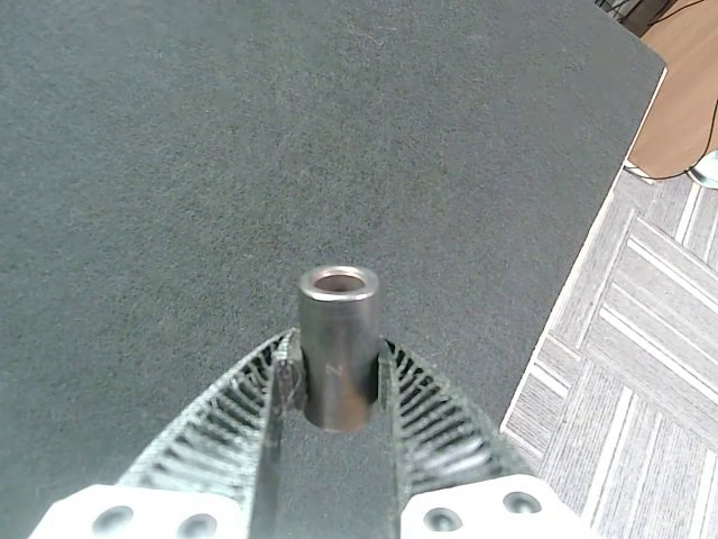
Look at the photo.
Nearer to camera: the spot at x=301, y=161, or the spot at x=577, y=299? The spot at x=301, y=161.
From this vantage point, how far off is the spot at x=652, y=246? Around 113.8 centimetres.
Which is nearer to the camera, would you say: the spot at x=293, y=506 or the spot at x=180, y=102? The spot at x=293, y=506.
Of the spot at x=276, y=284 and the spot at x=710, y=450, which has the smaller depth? The spot at x=276, y=284.
